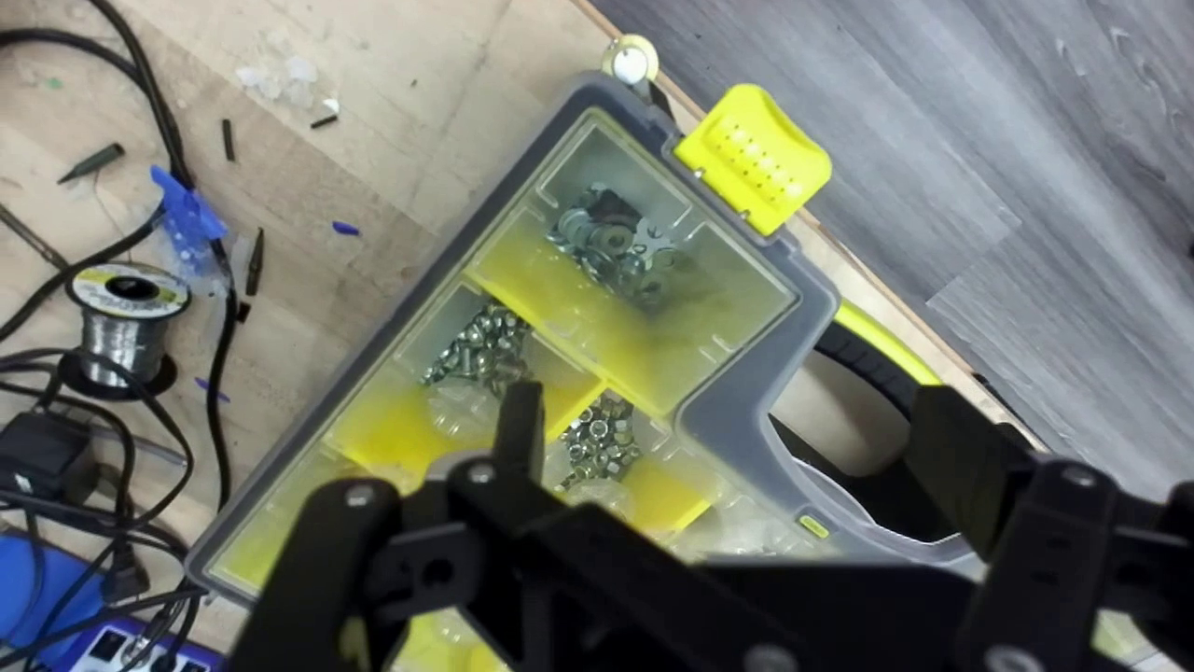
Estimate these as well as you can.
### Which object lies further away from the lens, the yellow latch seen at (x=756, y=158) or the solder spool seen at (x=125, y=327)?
I think the solder spool.

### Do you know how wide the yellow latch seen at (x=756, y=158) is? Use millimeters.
Roughly 47 mm.

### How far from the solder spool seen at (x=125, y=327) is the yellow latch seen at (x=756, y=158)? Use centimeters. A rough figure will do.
roughly 32 cm

